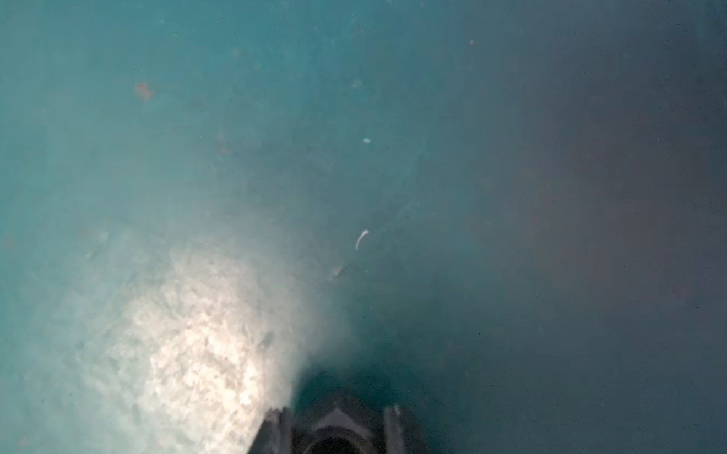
How far back from the lens is the spot at <300, 271>? 10.0 cm
If I'm looking through this camera, how far away is the spot at <70, 234>? 9.7 cm
depth from camera for the spot at <540, 261> 10.3 cm
Tell me how far it is between the spot at <0, 298> and the spot at <70, 234>. 2.8 cm
